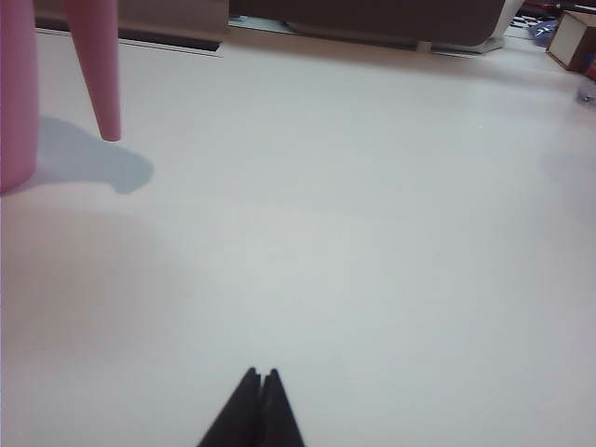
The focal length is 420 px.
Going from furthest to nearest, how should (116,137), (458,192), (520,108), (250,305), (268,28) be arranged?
(268,28), (520,108), (458,192), (116,137), (250,305)

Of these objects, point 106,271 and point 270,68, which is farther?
point 270,68

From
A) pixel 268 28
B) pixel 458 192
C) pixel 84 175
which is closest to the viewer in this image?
pixel 84 175

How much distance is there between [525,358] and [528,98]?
1.572ft

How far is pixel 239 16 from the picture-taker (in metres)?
0.746

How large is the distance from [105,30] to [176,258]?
0.467ft

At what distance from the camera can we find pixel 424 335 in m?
0.255

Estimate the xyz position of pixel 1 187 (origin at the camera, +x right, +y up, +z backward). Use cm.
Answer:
(-21.9, 2.5, -30.9)

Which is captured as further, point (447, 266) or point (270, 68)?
point (270, 68)

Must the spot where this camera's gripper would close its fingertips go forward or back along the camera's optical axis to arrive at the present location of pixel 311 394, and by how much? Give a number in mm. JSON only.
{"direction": "forward", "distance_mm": 121}

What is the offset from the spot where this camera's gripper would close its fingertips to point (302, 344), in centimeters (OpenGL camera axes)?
(0.8, -3.2, -14.4)

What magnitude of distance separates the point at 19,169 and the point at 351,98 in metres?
0.368

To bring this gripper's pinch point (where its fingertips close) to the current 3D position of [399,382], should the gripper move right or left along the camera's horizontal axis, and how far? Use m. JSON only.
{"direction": "right", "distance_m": 0.060}

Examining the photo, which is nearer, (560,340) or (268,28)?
(560,340)

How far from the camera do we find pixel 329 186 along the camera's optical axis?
370mm

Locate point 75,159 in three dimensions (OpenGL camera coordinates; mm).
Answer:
(-191, 53, -358)

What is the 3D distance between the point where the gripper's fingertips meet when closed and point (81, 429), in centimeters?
14.3

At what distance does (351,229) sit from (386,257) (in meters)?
0.037

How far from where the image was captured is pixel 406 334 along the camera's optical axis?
0.832ft

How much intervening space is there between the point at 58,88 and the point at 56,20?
0.264m

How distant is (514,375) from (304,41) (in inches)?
23.93

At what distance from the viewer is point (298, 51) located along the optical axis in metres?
0.655

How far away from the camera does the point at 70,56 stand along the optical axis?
53.6 cm

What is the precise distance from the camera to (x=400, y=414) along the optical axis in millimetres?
214

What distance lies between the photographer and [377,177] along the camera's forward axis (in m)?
0.392

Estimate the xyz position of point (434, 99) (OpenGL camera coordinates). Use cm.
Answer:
(17.4, 16.3, -56.3)

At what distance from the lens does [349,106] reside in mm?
514
